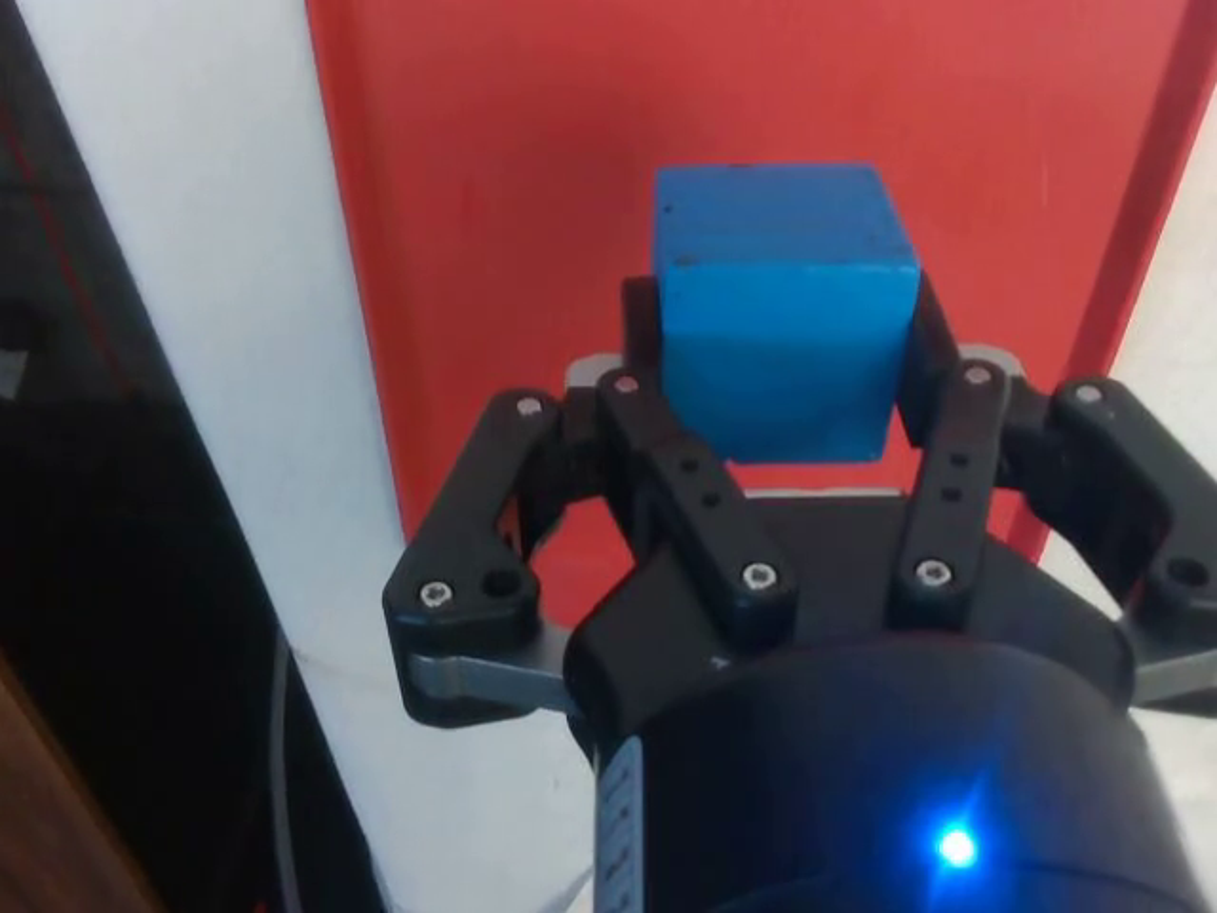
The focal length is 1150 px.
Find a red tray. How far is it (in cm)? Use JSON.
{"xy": [493, 208], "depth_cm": 38.9}
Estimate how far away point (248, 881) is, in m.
1.072
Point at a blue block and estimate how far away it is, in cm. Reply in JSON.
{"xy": [782, 307], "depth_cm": 19.4}
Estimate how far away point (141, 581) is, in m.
1.500
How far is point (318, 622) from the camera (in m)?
0.559
